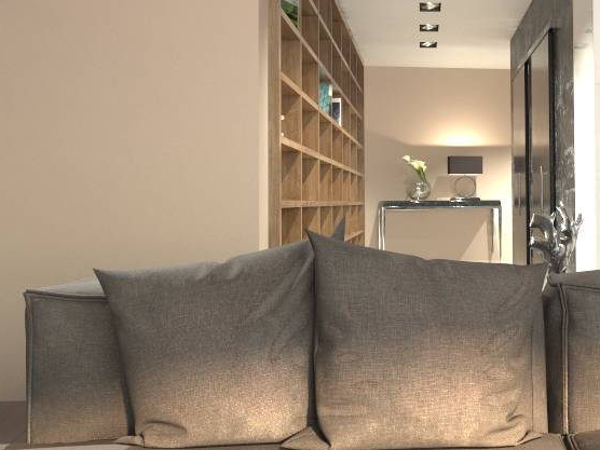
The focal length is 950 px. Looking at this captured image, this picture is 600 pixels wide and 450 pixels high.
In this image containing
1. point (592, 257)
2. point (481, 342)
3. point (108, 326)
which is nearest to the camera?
point (481, 342)

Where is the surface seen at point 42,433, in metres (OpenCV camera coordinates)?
(-0.49, 0.40, 2.02)

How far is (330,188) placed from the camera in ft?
24.2

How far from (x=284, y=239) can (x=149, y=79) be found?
1.50 m

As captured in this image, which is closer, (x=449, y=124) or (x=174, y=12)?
(x=174, y=12)

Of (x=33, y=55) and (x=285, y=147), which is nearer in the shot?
(x=33, y=55)

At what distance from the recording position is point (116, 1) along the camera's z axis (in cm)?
440

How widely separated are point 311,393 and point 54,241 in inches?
115

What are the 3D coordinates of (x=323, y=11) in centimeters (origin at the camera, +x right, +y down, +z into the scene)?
(17, -165, 735)

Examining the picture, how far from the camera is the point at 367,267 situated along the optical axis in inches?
67.8

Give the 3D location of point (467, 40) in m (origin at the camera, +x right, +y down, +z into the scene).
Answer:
(1.69, -1.88, 9.49)

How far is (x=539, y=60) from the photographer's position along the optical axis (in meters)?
6.77

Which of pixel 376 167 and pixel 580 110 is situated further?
pixel 376 167

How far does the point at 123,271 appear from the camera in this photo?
1879 millimetres

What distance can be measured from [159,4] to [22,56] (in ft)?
2.08

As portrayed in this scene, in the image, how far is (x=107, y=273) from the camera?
1879 millimetres

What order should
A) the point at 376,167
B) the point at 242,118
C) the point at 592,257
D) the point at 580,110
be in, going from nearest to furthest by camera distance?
the point at 242,118, the point at 592,257, the point at 580,110, the point at 376,167

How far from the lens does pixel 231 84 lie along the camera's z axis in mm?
4340

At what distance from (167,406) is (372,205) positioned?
9807mm

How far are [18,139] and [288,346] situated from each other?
119 inches

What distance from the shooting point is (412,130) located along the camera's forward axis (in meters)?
11.5

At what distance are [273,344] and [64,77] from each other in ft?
9.80

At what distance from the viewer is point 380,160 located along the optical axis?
1147 centimetres
